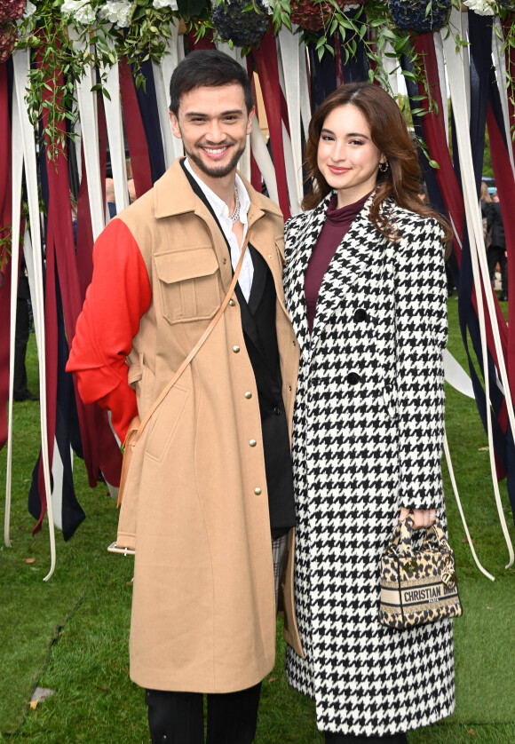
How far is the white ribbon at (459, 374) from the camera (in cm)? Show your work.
Opposite edges: (443, 358), (474, 397)
Physical span ≈ 21.5 cm
Span in pixels = √((474 - 443)² + (397 - 358)²) = 50 px
Focal length ≈ 920 px
Distance from the camera = focal length × physical span / span in pixels = 920 × 21.5 / 50 = 395.6 cm
